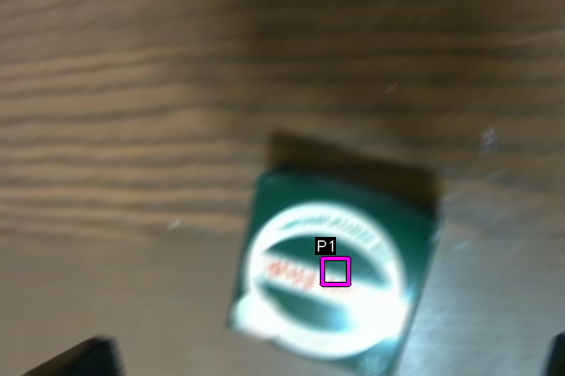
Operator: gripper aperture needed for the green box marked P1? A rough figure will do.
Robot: Around 6 cm
